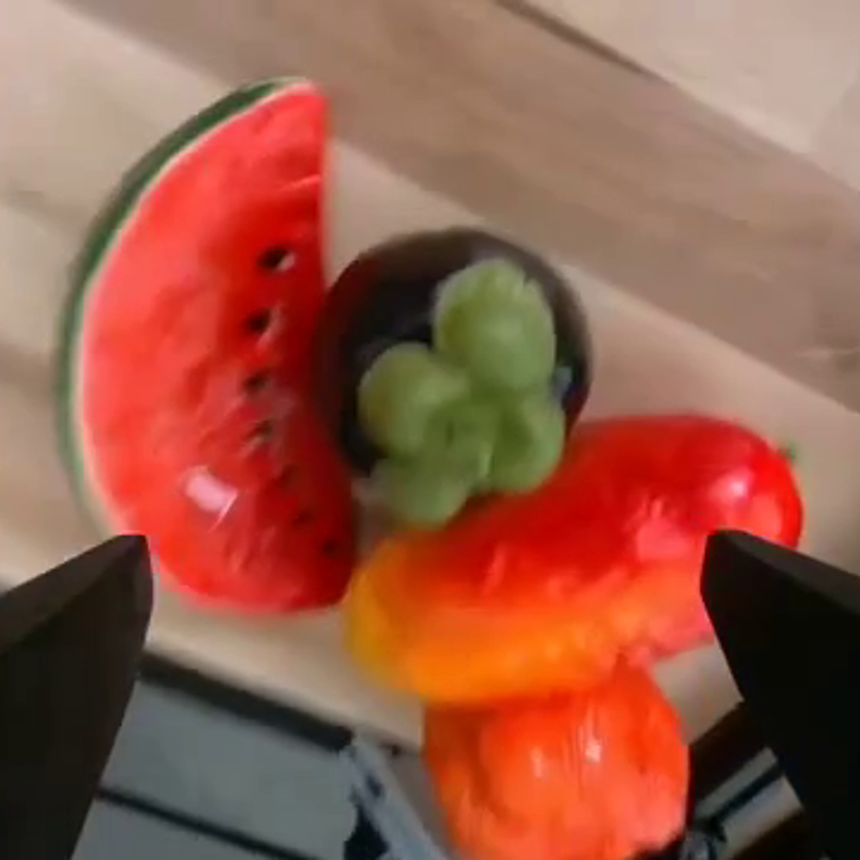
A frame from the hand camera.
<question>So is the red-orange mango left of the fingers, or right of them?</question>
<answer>Right for the red-orange mango.</answer>
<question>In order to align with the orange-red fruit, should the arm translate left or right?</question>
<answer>Right, that's it.</answer>
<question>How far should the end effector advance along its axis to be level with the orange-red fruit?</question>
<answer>65mm along the approach axis.</answer>
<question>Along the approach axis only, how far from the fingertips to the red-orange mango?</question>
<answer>I'd say 50mm.</answer>
